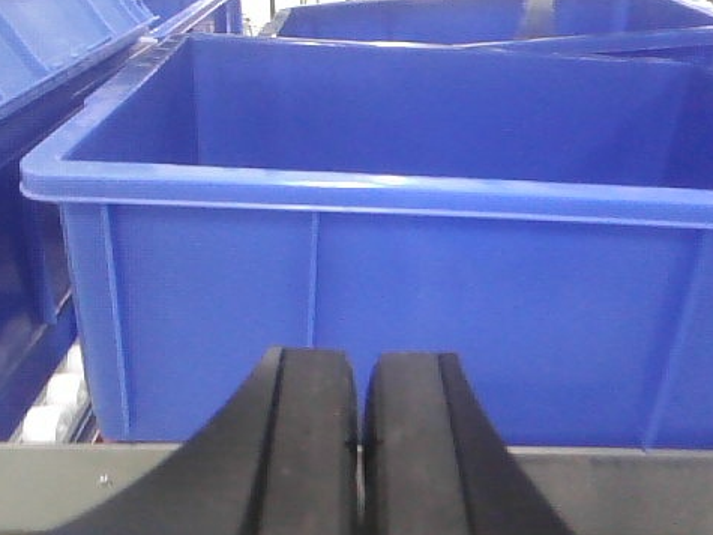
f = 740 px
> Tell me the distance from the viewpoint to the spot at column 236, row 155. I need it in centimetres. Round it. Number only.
68
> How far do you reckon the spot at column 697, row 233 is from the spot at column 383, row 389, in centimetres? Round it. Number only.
32
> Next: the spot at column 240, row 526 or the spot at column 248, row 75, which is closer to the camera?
spot at column 240, row 526
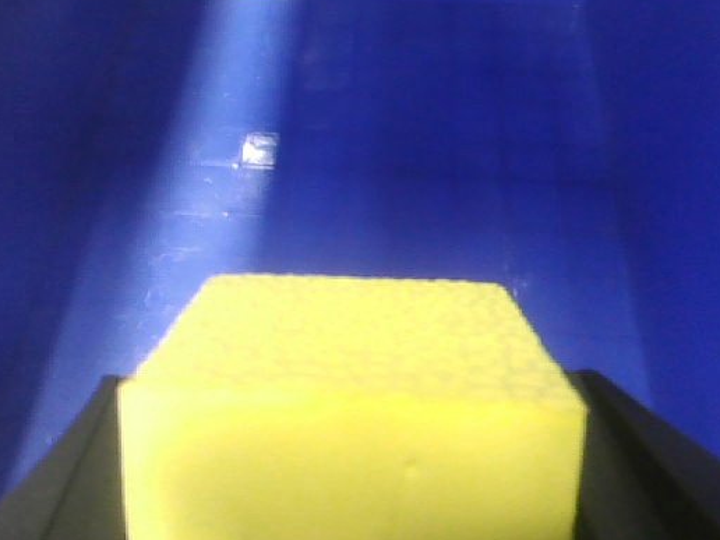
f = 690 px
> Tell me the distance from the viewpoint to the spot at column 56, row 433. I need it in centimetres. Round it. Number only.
33
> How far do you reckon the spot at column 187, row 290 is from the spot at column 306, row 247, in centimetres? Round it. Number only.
7
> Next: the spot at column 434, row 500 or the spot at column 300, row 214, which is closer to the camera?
spot at column 434, row 500
